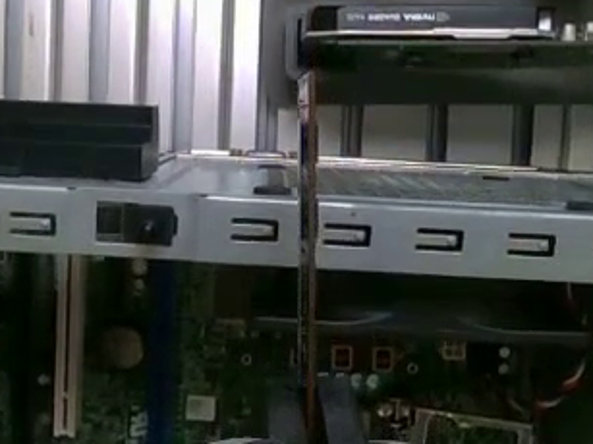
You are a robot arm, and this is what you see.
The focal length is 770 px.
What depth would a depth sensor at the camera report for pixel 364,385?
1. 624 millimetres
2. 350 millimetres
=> 2
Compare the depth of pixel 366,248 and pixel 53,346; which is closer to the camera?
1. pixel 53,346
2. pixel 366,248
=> 2
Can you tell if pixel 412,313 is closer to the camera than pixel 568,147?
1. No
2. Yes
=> 2
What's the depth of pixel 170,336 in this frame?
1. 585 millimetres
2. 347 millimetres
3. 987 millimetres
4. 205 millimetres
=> 2
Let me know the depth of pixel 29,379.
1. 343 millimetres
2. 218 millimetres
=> 1
